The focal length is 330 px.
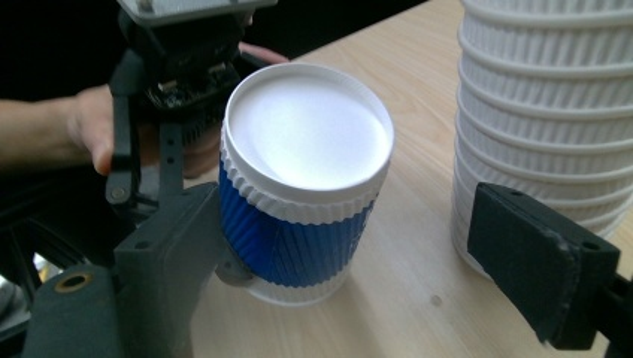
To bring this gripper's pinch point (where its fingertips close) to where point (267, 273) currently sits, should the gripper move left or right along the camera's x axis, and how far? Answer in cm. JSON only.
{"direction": "left", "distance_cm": 2.8}

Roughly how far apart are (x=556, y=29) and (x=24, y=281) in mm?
1259

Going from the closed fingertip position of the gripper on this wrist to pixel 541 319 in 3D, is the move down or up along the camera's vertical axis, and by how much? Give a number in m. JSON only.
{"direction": "down", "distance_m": 0.023}

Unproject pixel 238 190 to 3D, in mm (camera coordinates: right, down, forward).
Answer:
(-25, 3, 107)

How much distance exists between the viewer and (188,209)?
0.084 metres

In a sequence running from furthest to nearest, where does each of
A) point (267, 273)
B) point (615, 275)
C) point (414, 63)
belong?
point (414, 63) > point (267, 273) > point (615, 275)

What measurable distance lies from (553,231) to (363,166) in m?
0.052

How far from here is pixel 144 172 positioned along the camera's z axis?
16.0 cm

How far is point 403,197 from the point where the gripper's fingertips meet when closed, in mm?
153

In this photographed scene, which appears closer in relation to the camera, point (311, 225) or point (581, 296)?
point (581, 296)

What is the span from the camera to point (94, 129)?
16.3 cm

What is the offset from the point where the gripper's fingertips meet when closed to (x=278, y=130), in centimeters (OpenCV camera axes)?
(-2.1, -2.5, -0.5)

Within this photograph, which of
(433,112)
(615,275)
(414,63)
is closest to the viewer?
(615,275)

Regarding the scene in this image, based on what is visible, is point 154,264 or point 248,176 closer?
point 154,264

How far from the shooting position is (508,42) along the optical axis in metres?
0.105

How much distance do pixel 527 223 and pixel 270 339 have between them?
175 millimetres

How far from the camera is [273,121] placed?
0.356 ft

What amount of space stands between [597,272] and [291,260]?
0.087 metres

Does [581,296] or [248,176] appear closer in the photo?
[581,296]

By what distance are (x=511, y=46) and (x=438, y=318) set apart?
14.7 centimetres

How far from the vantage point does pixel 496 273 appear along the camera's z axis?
0.276ft

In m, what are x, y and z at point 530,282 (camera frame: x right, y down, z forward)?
(0.049, 0.024, 0.073)

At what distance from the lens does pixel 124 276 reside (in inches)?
2.49

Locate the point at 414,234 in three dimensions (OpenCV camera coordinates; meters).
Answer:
(0.070, 0.039, 0.227)

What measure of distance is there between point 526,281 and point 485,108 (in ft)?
0.250

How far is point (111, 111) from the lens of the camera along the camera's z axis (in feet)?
0.558

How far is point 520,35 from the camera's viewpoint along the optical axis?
100mm
